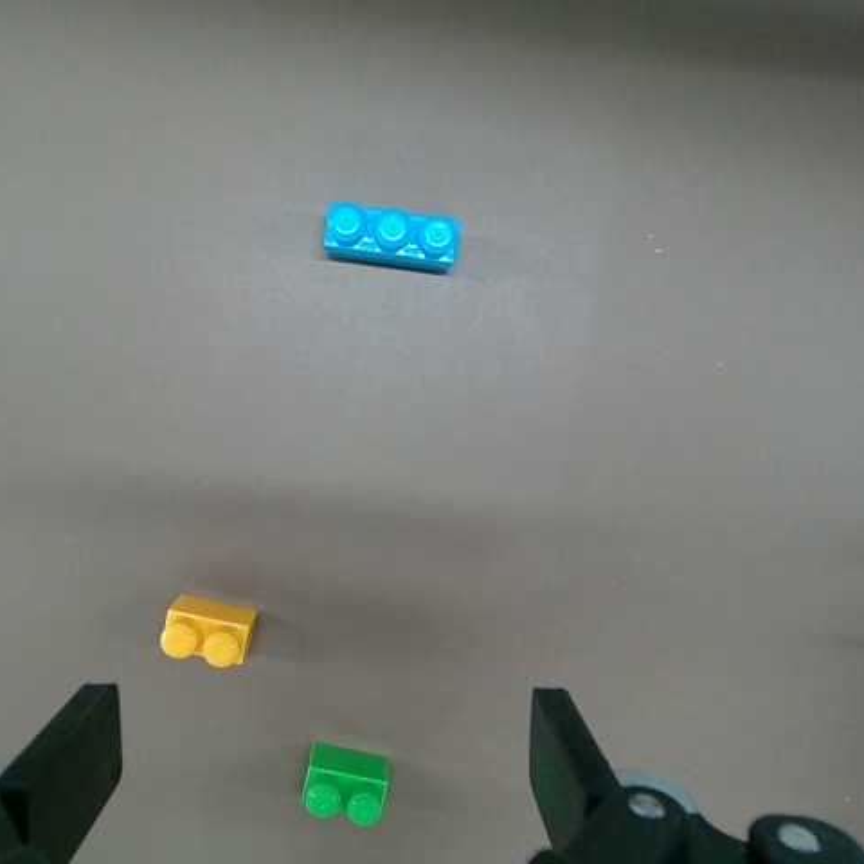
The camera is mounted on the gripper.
Input: If the blue brick at [389, 234] and the orange-yellow brick at [209, 632] traded places in a tray, with the orange-yellow brick at [209, 632] moving to where the blue brick at [389, 234] is, which way in the image would the orange-yellow brick at [209, 632] move, right or left?
1: right
2: left
Output: 1
Input: Rejecting the object shown lower in the frame, which of the green brick at [348, 785] or the orange-yellow brick at [209, 632] would be chosen?
1: the green brick
2: the orange-yellow brick
Output: 2
Input: Reading this photo left to right like a line of text, which comes first, the blue brick at [389, 234] or the orange-yellow brick at [209, 632]?
1: the blue brick
2: the orange-yellow brick
Output: 2
